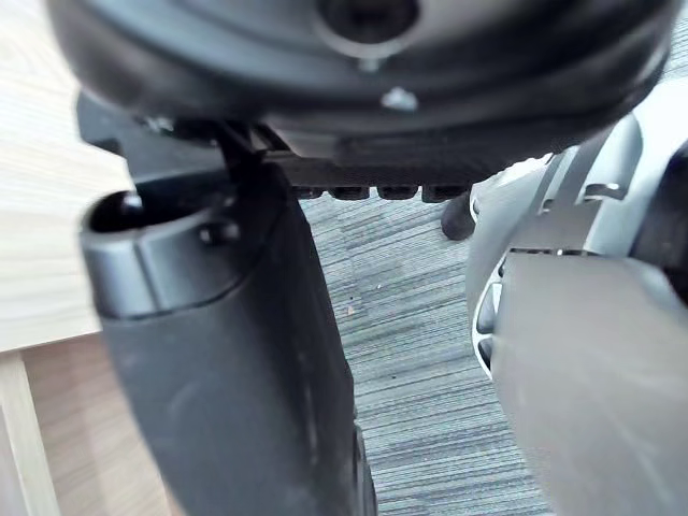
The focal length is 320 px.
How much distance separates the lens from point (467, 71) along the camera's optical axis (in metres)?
0.04

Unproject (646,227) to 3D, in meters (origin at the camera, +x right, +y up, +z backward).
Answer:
(0.062, 0.008, -0.067)

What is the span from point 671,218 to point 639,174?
0.053 feet

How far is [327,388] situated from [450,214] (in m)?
0.55

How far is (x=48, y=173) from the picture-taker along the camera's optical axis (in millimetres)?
265

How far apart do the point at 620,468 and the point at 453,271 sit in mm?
529

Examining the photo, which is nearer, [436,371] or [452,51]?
[452,51]

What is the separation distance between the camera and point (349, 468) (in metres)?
0.07

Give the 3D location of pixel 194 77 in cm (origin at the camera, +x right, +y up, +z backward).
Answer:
(-2.0, 2.3, -4.1)

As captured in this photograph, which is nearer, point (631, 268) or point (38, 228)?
point (631, 268)

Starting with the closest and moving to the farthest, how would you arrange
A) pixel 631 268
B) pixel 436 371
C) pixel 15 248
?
pixel 631 268
pixel 15 248
pixel 436 371

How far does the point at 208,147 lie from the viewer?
1.82 inches

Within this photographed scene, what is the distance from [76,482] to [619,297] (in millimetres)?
361

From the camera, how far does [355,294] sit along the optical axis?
0.64 metres

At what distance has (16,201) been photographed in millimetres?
239

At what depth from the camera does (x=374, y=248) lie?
0.63 metres

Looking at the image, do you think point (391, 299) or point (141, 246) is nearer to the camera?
point (141, 246)

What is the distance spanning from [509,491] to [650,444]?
64.9cm

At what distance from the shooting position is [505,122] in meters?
0.05

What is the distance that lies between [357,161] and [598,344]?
0.06 meters

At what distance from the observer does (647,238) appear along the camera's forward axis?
0.217 ft

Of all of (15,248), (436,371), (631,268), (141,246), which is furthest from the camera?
(436,371)

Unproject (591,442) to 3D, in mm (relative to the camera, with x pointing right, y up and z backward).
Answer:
(45, -33, -59)
